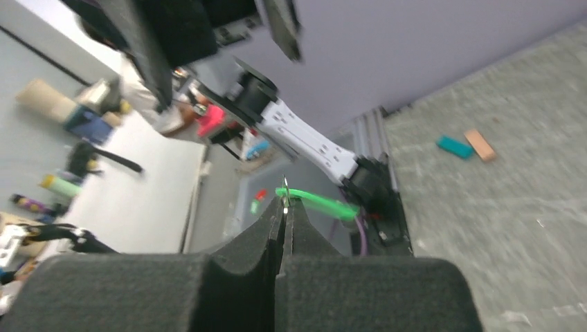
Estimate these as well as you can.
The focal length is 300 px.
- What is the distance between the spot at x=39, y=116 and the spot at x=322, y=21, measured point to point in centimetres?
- 279.6cm
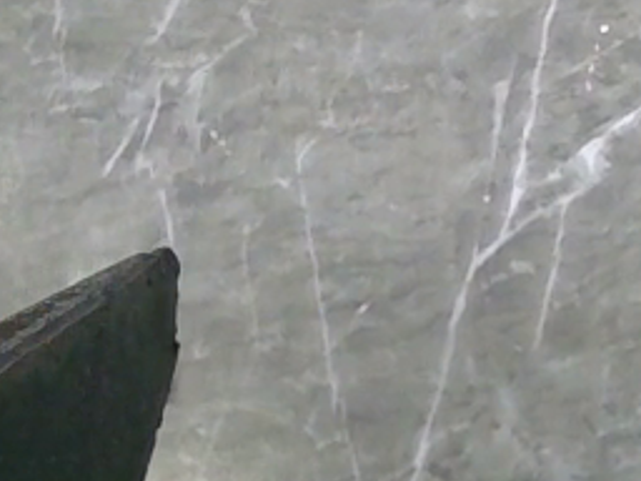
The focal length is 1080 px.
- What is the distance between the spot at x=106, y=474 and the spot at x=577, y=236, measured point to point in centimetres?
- 29.2cm
